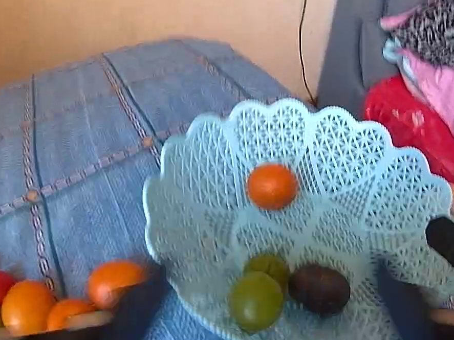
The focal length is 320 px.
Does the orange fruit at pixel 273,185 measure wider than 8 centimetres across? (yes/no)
no

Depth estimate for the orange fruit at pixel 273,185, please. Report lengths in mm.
about 234 millimetres

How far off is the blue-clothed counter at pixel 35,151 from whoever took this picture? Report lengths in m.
about 0.266 metres

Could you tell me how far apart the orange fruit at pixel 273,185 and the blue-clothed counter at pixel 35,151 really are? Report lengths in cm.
about 25.7 centimetres

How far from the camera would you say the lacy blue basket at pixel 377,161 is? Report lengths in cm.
about 27.1 centimetres

